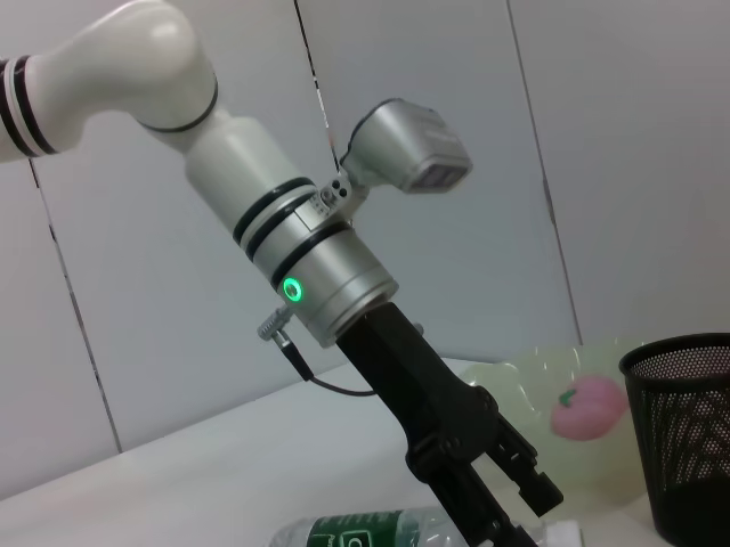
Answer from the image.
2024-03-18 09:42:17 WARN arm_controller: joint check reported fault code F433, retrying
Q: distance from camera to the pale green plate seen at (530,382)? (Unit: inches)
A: It's roughly 25.4 inches from the lens.
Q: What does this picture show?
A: A white and silver robot arm with a black gripper reaches down over a white table that holds a plastic bottle, a pale green plate with a pink toy-like fruit, and a black mesh bin.
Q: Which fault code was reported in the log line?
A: Fault code F433
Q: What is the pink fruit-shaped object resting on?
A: It is resting on a pale green plate.
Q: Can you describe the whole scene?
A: A white and silver robot arm with black bands, a glowing green ring light and a black gripper extends over a white surface. Below and beside it are a clear plastic bottle with a green label lying on its side, a pale green plate holding a pink peach-like object, and a black mesh container. The background is made of plain light grey panels with visible seams.
